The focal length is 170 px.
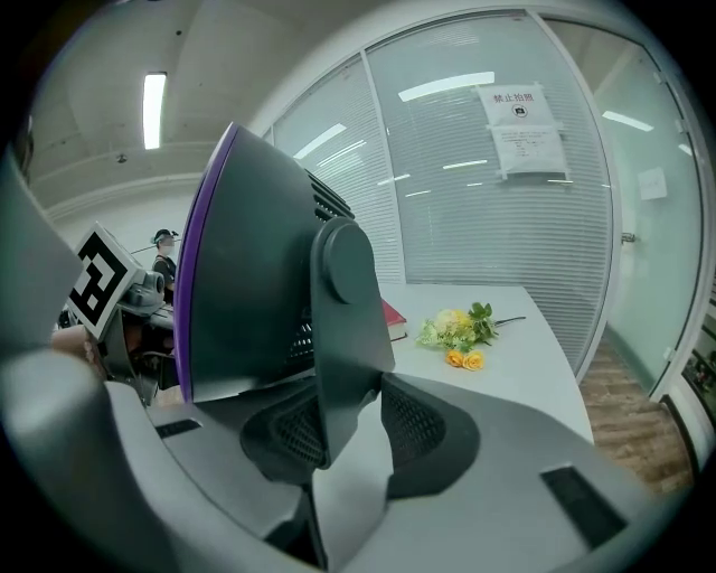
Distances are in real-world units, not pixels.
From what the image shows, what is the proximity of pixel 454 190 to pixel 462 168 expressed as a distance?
4.57 inches

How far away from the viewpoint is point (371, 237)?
1012 mm

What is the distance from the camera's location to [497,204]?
59.2 centimetres

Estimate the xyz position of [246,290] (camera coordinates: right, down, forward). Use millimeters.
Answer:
(-43, 0, 57)

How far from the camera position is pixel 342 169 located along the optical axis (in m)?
0.97

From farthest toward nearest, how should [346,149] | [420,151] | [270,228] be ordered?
1. [346,149]
2. [420,151]
3. [270,228]

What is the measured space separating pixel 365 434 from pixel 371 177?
1.11 meters

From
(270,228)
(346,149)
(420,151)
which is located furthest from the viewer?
(346,149)

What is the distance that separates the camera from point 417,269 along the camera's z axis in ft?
3.00

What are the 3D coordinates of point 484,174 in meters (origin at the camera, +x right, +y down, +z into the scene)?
(0.566, -0.536, 0.575)

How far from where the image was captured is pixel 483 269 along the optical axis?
2.352 feet

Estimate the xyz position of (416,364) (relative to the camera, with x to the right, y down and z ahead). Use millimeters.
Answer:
(121, 158, 341)

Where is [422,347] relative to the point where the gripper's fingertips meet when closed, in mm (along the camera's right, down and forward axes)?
(158, 84, 285)

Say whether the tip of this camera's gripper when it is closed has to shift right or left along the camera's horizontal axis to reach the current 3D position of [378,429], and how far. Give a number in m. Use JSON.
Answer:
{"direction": "right", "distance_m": 0.034}

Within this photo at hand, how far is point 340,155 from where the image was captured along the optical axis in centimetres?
94.1

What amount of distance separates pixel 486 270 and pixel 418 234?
387mm

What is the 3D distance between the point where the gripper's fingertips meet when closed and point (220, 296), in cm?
8.7

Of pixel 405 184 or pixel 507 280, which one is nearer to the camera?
pixel 507 280

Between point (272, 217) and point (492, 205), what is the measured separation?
0.91 metres

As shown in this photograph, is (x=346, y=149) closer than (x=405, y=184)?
No

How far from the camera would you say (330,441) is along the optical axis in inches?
2.86

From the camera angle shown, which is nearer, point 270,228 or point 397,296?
point 270,228

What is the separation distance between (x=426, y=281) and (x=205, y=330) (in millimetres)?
958

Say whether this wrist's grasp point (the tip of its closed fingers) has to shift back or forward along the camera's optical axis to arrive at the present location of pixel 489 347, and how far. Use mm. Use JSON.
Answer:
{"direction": "forward", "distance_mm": 223}

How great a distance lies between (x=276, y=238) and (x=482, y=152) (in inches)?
38.38

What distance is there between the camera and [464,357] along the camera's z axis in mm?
290

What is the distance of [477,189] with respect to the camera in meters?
0.62
